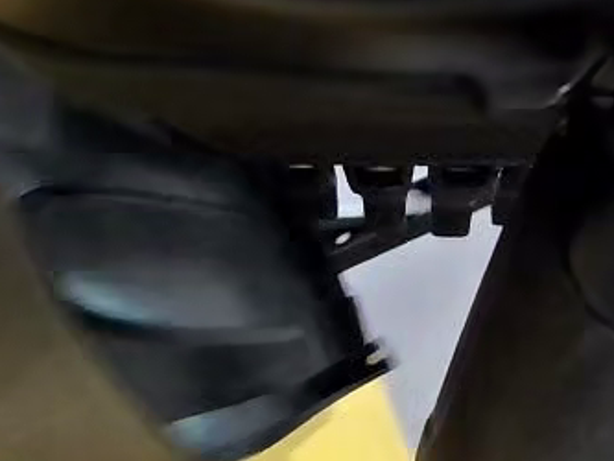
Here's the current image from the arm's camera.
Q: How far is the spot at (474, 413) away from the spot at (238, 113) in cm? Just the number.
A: 4.7
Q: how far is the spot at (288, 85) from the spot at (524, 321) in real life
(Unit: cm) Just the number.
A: 3.7
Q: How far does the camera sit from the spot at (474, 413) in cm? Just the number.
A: 6.9
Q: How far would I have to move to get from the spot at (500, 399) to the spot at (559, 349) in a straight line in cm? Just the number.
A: 1.1
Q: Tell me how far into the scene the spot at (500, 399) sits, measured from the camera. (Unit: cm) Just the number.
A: 6.5
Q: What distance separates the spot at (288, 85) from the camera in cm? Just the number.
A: 5.7
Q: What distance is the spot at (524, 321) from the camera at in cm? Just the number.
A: 6.2
